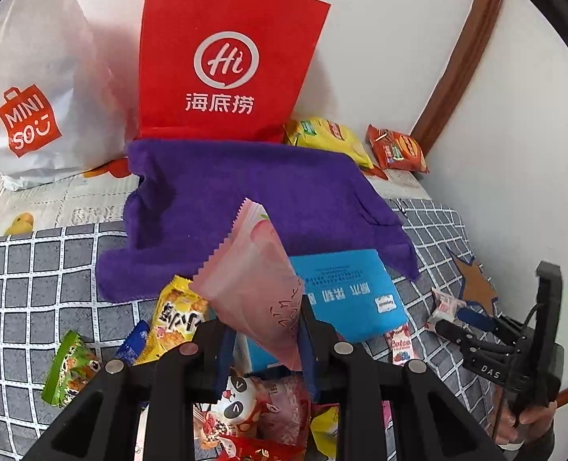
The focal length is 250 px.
What distance is point [162, 42] from the camera at? Answer in a sentence.
From the viewpoint of this photo, point [162, 42] is 20.8 cm away.
I need to know: is point [282, 137] nearer the camera than point [124, 416] is? (Y/N)
N.
Which is at less depth: point [137, 164] or point [69, 245]? Answer in a sentence.
In the depth comparison of point [137, 164] and point [69, 245], the closer one is point [69, 245].
Distance of point [413, 305] from camera < 70 cm? (Y/N)
Y.
Say the depth of point [70, 131]. Answer in a sentence.
The distance from the camera to point [70, 131] comes out to 20.4 cm.
I want to know how far point [413, 305] is from point [69, 245]. Tell me briefly.
As the crow flies, point [413, 305] to point [69, 245] is 42.6 cm.
Straight-line distance, point [70, 131] to point [162, 42]? Tell me briefly.
The distance from point [70, 131] to point [162, 42] is 15.9 cm.
